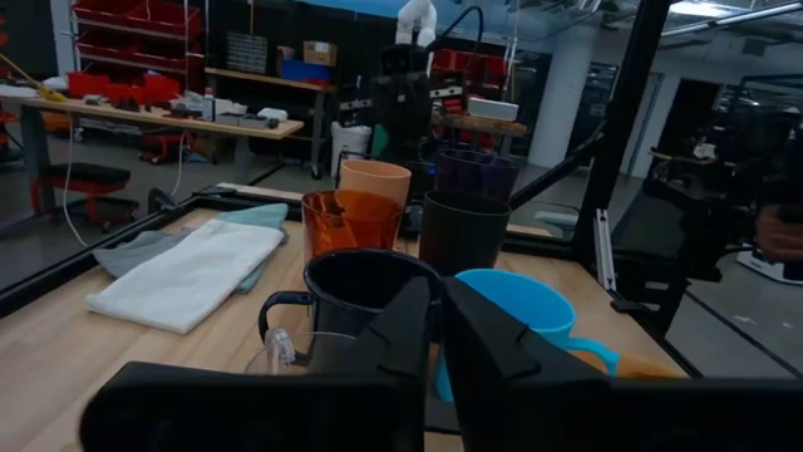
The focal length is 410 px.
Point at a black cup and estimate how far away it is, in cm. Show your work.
Location: (464, 221)
Edges: (422, 229), (502, 240)
Apparent span = √((502 − 422)² + (240 − 229)²) = 81 px
Real span ≈ 6.9 cm
Depth = focal length × real span ÷ apparent span = 410 × 6.9 ÷ 81 = 34.9 cm
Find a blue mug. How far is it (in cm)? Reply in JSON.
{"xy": [525, 296], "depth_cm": 29.7}
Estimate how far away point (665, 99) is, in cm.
515.2
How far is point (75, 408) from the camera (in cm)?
29.9
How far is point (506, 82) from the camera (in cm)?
412.9
